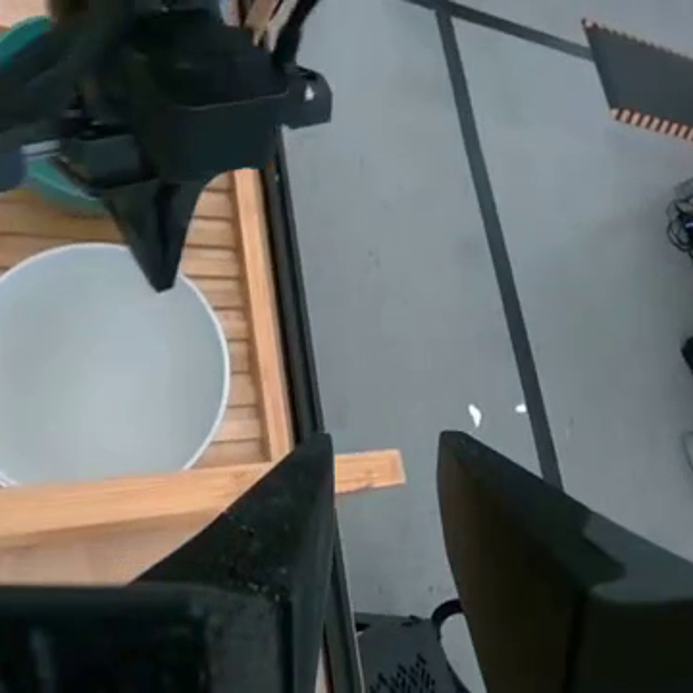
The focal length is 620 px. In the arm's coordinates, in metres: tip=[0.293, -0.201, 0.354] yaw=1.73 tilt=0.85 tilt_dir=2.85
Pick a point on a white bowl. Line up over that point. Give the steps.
White bowl: pixel (91, 357)
Spot straight below the gripper: (96, 560)
Error right in the picture: about -0.026 m
Error up in the picture: about 0.124 m
Picture right, in the arm's axes = (cos(yaw), sin(yaw)) = (cos(1.73), sin(1.73)) = (-0.159, 0.987)
Picture up, in the arm's axes = (-sin(yaw), cos(yaw)) = (-0.987, -0.159)
Move = error right * picture right + error up * picture up = -0.026 * (-0.159, 0.987) + 0.124 * (-0.987, -0.159) = (-0.118, -0.045) m
New position = tip + move = (0.293, -0.201) + (-0.118, -0.045) = (0.175, -0.246) m
Length of the move = sqrt((-0.118)^2 + (-0.045)^2) = 0.126 m
Already lined up (within 0.02 m)? 0.126 >= 0.02, so no
